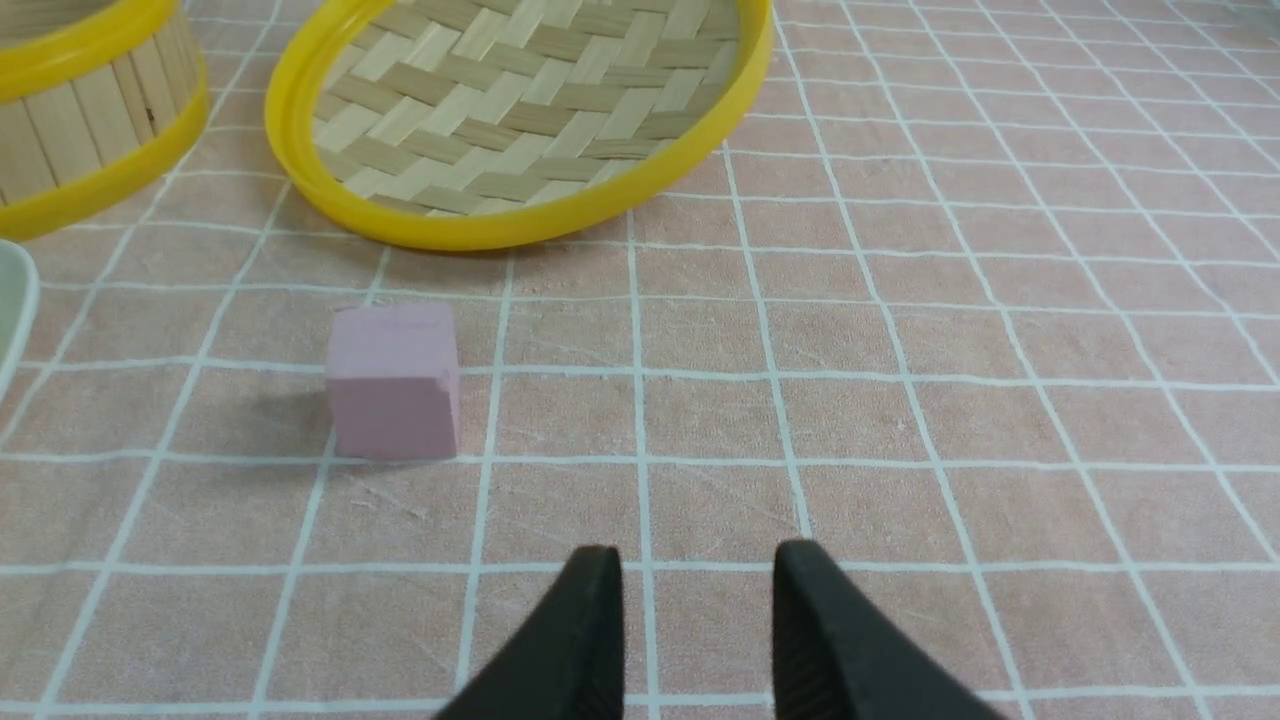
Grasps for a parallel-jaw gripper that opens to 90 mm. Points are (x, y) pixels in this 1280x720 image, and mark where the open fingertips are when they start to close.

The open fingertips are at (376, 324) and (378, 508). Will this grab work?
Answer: Yes

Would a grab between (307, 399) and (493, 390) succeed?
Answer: Yes

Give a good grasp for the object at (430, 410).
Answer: [[306, 407], [492, 402]]

